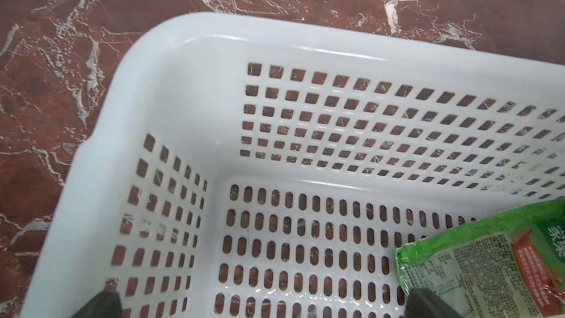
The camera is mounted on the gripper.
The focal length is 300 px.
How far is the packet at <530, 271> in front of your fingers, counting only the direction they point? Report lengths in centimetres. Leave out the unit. 7.6
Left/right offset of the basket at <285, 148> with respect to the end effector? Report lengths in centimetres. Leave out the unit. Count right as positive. +1.4
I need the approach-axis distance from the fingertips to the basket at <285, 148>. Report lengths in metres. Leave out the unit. 0.102
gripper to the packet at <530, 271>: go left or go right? right
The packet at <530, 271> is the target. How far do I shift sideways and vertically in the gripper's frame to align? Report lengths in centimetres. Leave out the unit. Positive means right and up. [+17.7, -7.9]
